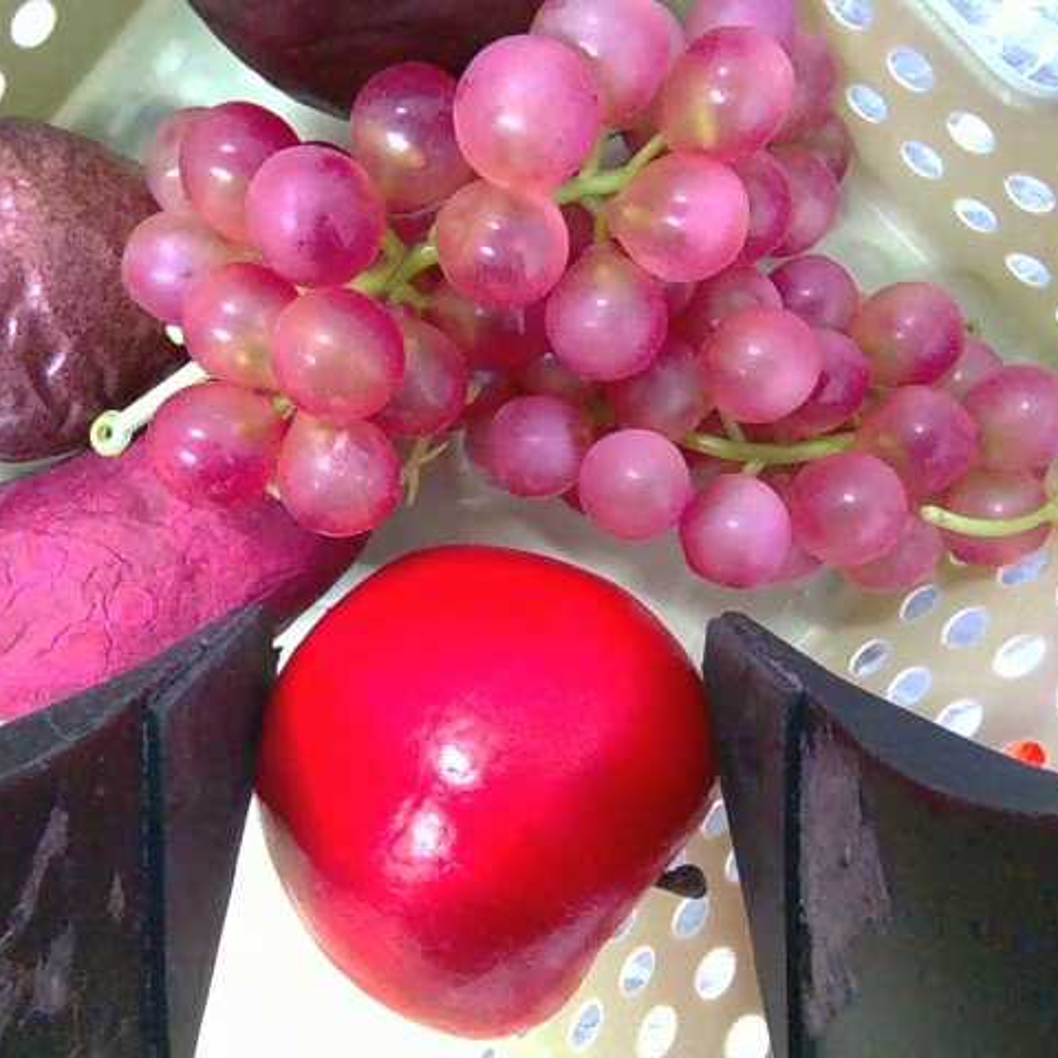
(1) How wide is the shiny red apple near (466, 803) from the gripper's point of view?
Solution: 5.8 centimeters
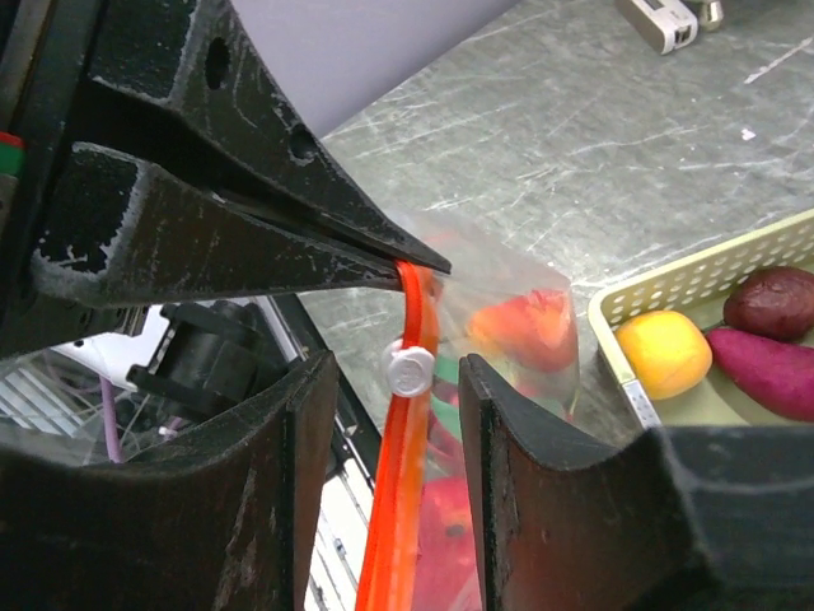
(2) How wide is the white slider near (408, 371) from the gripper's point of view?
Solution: 1.4 centimeters
